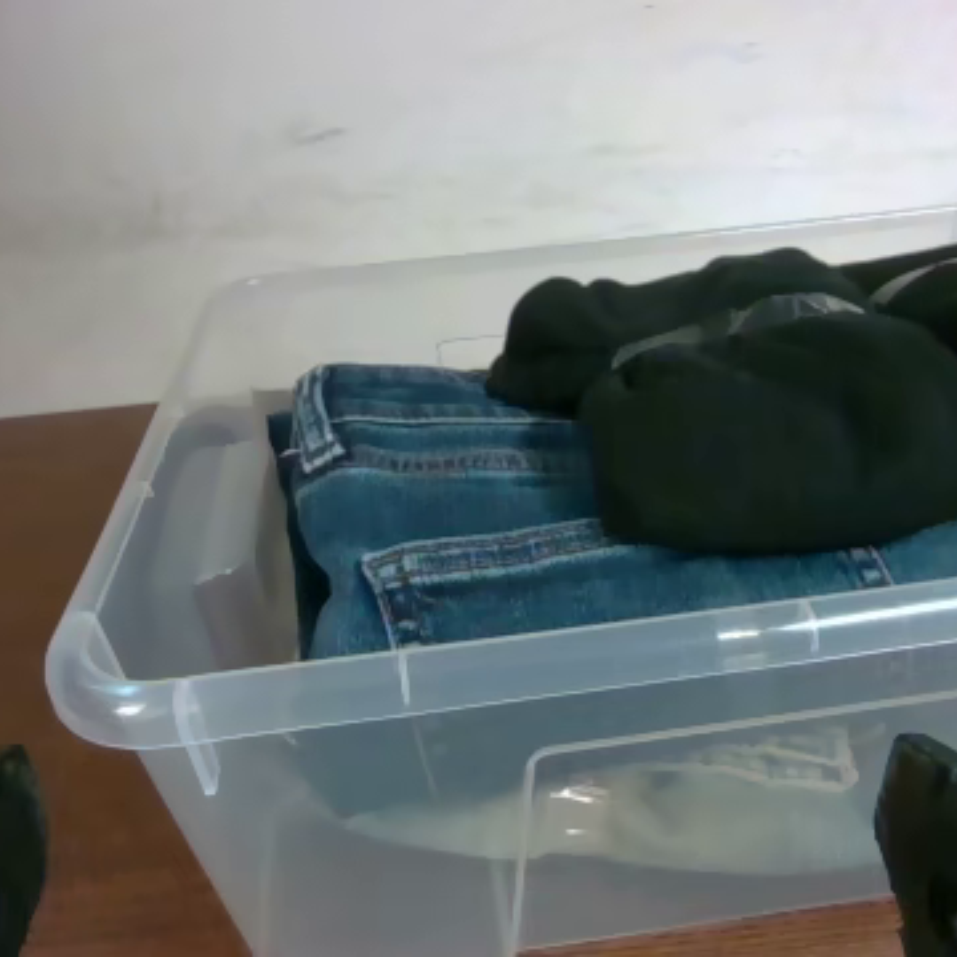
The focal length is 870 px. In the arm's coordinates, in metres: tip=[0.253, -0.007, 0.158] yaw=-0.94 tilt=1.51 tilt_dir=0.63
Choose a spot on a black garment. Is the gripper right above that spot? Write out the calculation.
Black garment: pixel (798, 437)
Going straight down, the gripper lands: below the picture
Gap right in the picture ≈ 0.091 m
Gap up in the picture ≈ 0.148 m
Picture right, in the arm's axes = (cos(yaw), sin(yaw)) = (cos(-0.94), sin(-0.94)) = (0.590, -0.808)
Picture up, in the arm's axes = (-sin(yaw), cos(yaw)) = (0.808, 0.590)
Move = gap right × picture right + gap up × picture up = 0.091 × (0.590, -0.808) + 0.148 × (0.808, 0.590) = (0.173, 0.014) m
Target = tip + move = (0.253, -0.007) + (0.173, 0.014) = (0.426, 0.007) m
Distance to move = √(0.173² + 0.014²) = 0.174 m
Lined up (within 0.02 m)? 0.174 ≥ 0.02, so no
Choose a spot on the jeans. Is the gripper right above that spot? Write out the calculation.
Jeans: pixel (461, 548)
Going straight down, the gripper lands: below the picture
Gap right in the picture ≈ -0.004 m
Gap up in the picture ≈ 0.132 m
Picture right, in the arm's axes = (cos(yaw), sin(yaw)) = (cos(-0.94), sin(-0.94)) = (0.590, -0.808)
Picture up, in the arm's axes = (-sin(yaw), cos(yaw)) = (0.808, 0.590)
Move = gap right × picture right + gap up × picture up = -0.004 × (0.590, -0.808) + 0.132 × (0.808, 0.590) = (0.104, 0.081) m
Target = tip + move = (0.253, -0.007) + (0.104, 0.081) = (0.357, 0.074) m
Distance to move = √(0.104² + 0.081²) = 0.132 m
Lined up (within 0.02 m)? 0.132 ≥ 0.02, so no
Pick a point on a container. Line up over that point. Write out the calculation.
Container: pixel (527, 748)
Going straight down, the gripper lands: below the picture
Gap right in the picture ≈ 0.010 m
Gap up in the picture ≈ 0.077 m
Picture right, in the arm's axes = (cos(yaw), sin(yaw)) = (cos(-0.94), sin(-0.94)) = (0.590, -0.808)
Picture up, in the arm's axes = (-sin(yaw), cos(yaw)) = (0.808, 0.590)
Move = gap right × picture right + gap up × picture up = 0.010 × (0.590, -0.808) + 0.077 × (0.808, 0.590) = (0.068, 0.037) m
Target = tip + move = (0.253, -0.007) + (0.068, 0.037) = (0.321, 0.030) m
Distance to move = √(0.068² + 0.037²) = 0.077 m
Lined up to begin with (within 0.02 m)? 0.077 ≥ 0.02, so no
